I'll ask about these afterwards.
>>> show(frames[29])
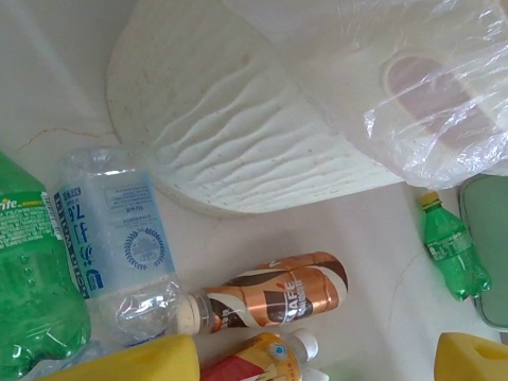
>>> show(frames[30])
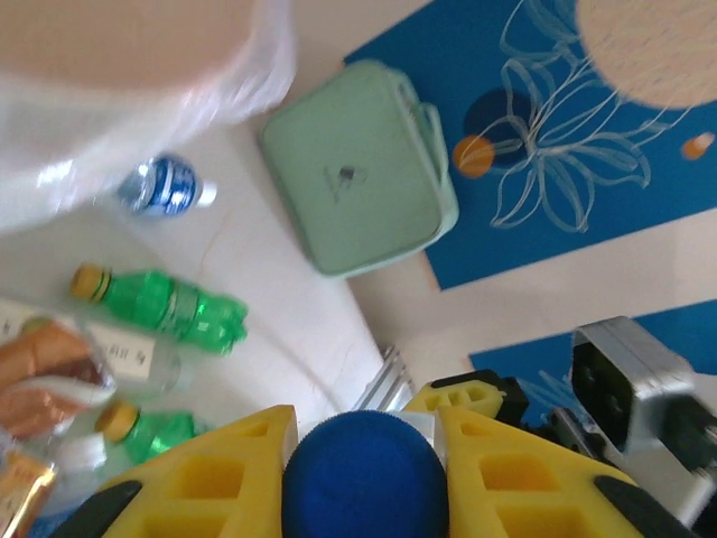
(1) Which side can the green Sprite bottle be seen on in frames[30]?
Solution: Left.
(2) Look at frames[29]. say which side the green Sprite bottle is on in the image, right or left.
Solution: Right.
